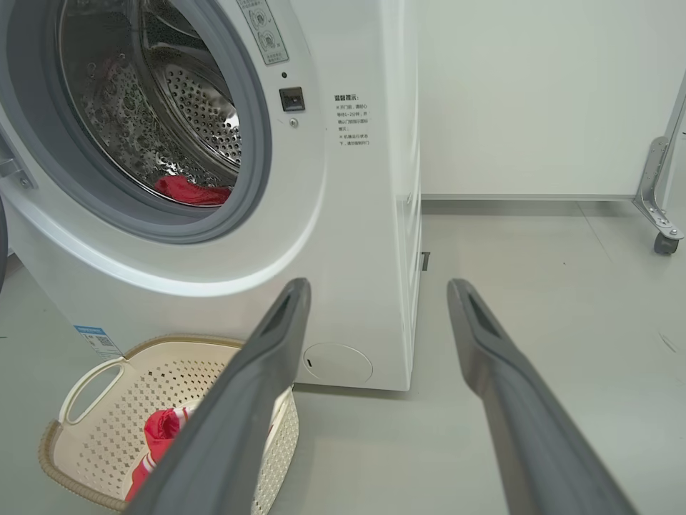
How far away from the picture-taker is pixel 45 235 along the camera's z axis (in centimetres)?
41.9

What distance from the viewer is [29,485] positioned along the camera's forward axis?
1.466 feet

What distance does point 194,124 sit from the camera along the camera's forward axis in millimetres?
638

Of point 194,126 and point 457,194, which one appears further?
point 457,194

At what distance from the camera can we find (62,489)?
0.438 m

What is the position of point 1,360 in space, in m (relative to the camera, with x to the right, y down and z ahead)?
(-0.641, 0.193, 0.660)

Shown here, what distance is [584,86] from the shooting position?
67.9 centimetres

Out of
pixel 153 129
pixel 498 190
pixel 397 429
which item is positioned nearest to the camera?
pixel 397 429

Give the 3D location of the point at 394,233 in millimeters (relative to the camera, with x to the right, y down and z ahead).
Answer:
(46, -21, 322)

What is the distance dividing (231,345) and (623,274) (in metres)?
0.701

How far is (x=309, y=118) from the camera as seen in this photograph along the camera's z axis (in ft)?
0.966

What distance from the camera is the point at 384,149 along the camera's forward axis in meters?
0.282

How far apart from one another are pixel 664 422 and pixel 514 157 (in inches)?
22.61

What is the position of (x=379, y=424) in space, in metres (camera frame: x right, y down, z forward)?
(0.047, 0.223, 0.450)

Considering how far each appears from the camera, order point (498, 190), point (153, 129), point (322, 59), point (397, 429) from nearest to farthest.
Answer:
point (322, 59) < point (397, 429) < point (153, 129) < point (498, 190)

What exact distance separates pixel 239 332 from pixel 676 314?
0.681 metres

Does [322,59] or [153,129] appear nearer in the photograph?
[322,59]

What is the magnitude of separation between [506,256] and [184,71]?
0.686 m

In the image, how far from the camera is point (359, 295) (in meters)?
0.371

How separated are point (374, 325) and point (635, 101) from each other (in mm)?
718

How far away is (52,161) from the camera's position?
38.2 centimetres

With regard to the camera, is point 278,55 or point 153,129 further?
point 153,129

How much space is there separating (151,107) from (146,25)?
0.387 feet
